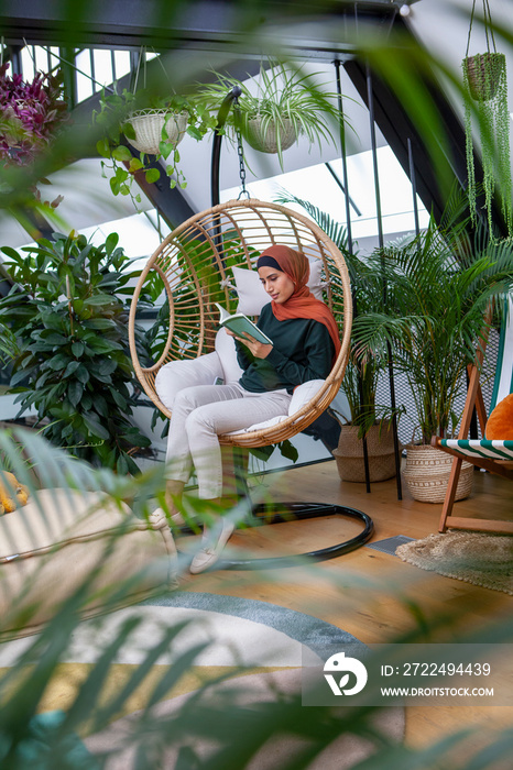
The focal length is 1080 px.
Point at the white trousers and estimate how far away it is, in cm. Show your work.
Pixel: (213, 422)
Edge pixels: (166, 475), (285, 391)
Size in pixels = √((285 - 166)² + (475 - 391)²) = 146 px
Real size ≈ 62.5 cm
Depth = focal length × real size / size in pixels = 1080 × 62.5 / 146 = 462.3 cm
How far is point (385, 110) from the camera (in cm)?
589.9
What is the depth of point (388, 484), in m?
5.82
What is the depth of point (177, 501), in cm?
197.0
